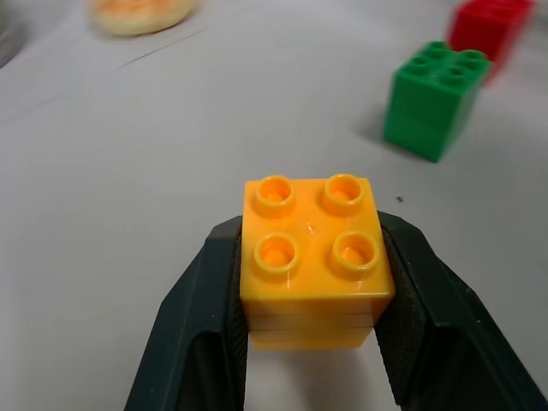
The surface at (370, 132) or the orange-yellow cube seen at (312, 259), which one's closer? Answer in a sentence.
Answer:
It's the orange-yellow cube seen at (312, 259).
The surface at (328, 267) or the surface at (461, 56), which one's closer? Answer in a sentence.
Answer:
It's the surface at (328, 267).
The surface at (408, 231) or the surface at (426, 165), which one's closer? Answer in a sentence.
Answer:
It's the surface at (408, 231).
camera to the surface at (352, 233) distance pls
Round it. Answer in a sentence.
Answer:
That's 0.07 m.
how far is the surface at (352, 233) from the orange-yellow cube seen at (312, 259) in real life
Round it. Tell me briefly.
Answer:
Estimated: 0.01 m.
How far would I have to move to get from the surface at (426, 165) to the surface at (461, 56) in a straight line? Round it. Tell me briefly.
Answer:
Looks like 0.05 m.
